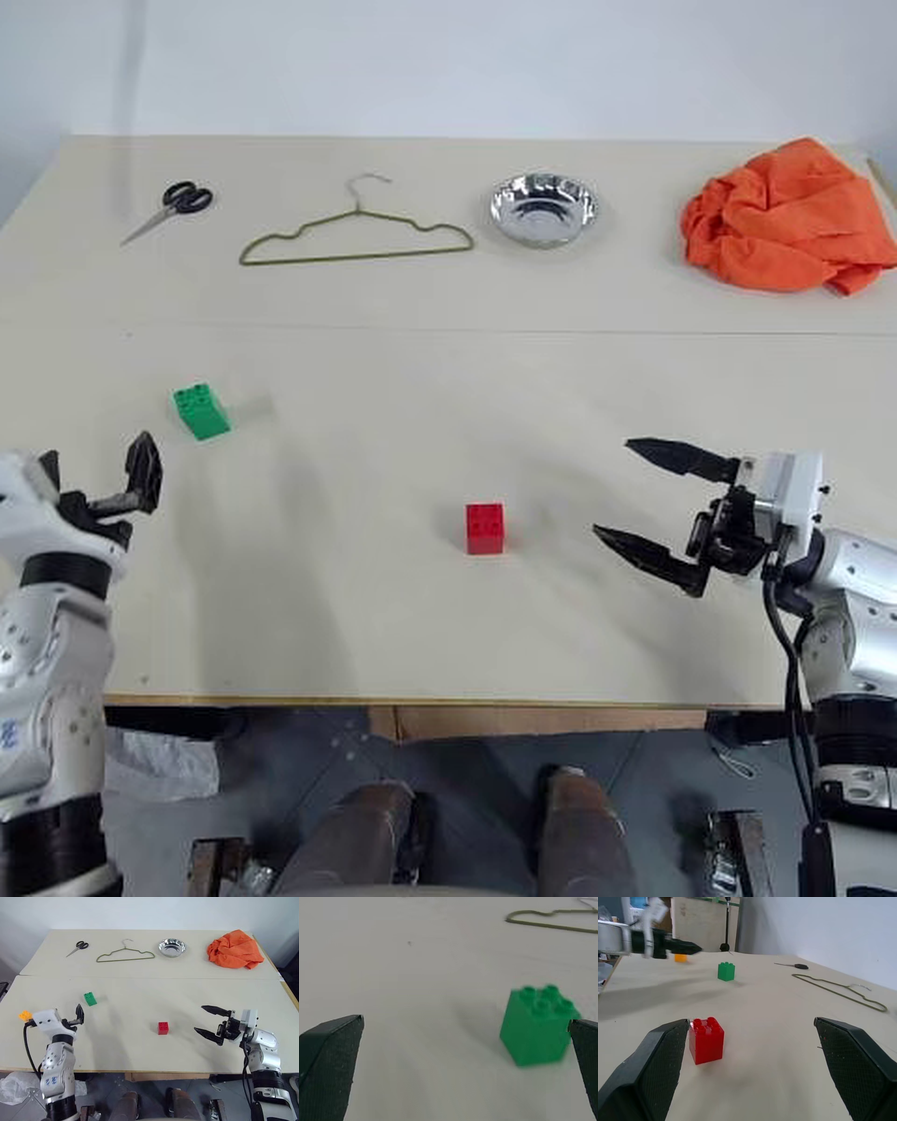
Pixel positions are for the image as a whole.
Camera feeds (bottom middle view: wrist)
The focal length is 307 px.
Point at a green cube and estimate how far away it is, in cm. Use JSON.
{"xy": [537, 1025], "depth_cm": 16.6}
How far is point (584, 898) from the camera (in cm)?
52.4
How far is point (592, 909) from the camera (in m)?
0.475
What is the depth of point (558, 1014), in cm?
17.0
